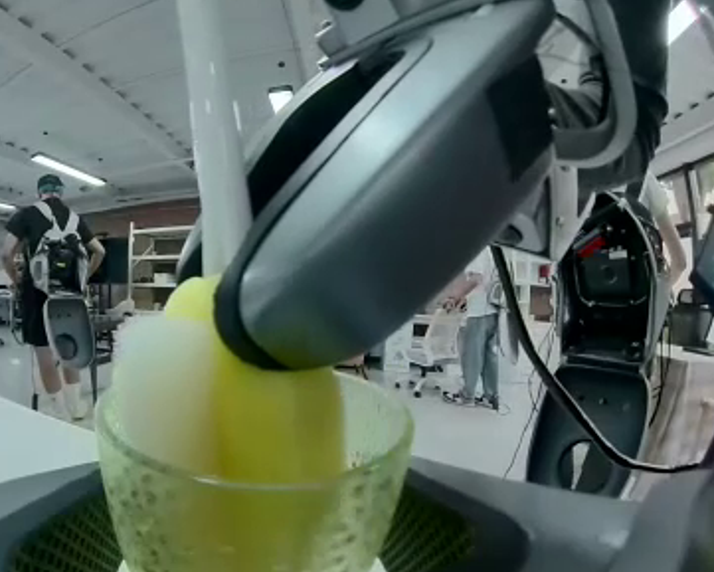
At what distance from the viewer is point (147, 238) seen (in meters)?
3.740

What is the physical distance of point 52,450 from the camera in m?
0.127

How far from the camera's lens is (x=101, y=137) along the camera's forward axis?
259.1 centimetres

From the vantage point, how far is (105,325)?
1.691 m

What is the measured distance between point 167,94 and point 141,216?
2363mm

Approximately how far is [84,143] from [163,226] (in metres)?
1.676

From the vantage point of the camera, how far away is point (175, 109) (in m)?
2.548

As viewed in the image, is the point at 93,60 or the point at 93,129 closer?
the point at 93,60

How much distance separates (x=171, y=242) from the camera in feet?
12.565

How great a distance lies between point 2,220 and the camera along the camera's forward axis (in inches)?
109.97

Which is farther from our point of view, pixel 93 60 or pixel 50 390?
pixel 93 60

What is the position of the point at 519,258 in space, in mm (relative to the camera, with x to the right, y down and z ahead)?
(2285, -404, 4263)

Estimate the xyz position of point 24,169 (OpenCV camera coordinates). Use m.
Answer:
(-4.629, -1.985, 2.481)

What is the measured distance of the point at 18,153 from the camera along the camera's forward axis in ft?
6.911

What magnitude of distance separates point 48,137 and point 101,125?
824mm

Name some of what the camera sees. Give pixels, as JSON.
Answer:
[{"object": "clear textured glass cup", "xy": [252, 541]}]

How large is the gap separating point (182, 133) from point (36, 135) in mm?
1894
